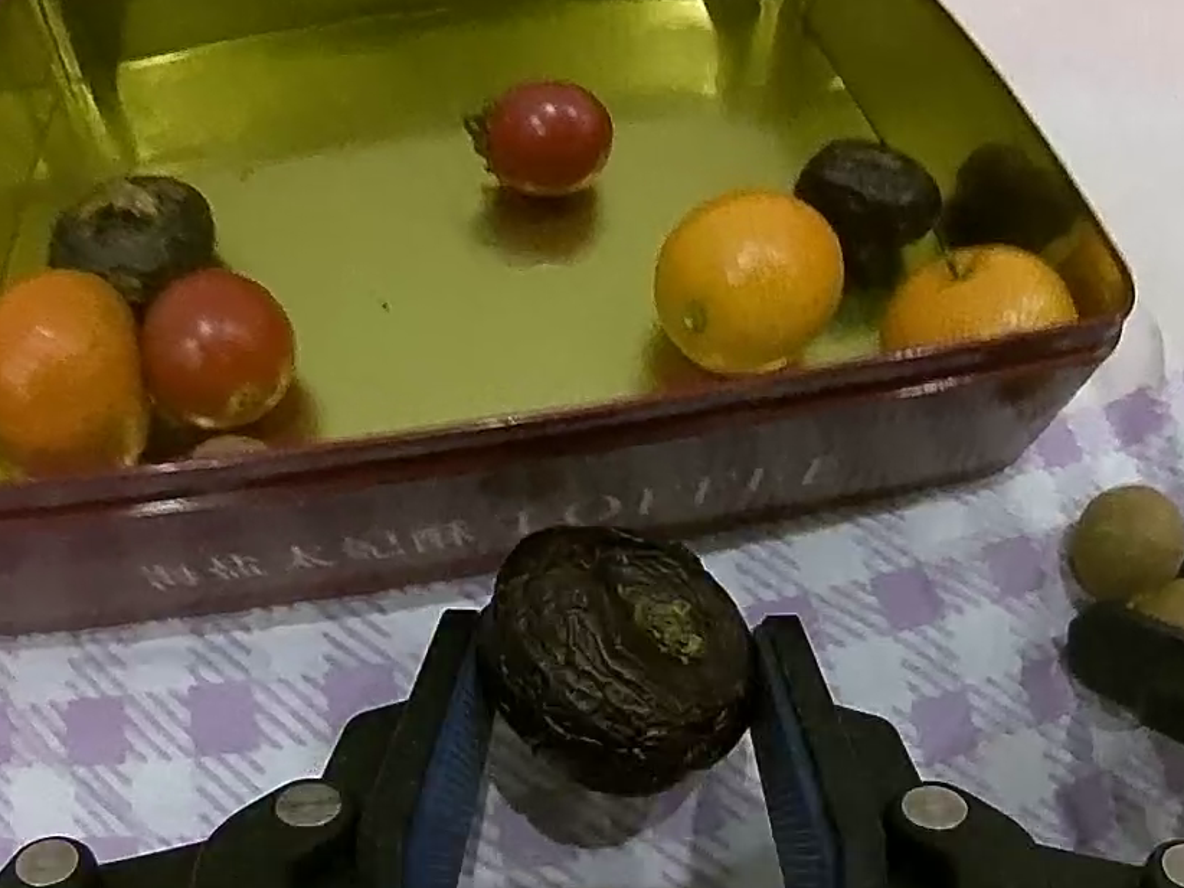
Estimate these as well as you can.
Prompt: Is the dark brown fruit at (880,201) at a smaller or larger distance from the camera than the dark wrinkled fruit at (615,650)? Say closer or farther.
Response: Farther

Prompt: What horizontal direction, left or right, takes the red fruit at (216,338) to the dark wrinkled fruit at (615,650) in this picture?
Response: Right

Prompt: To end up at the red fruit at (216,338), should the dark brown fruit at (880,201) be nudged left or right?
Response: Left

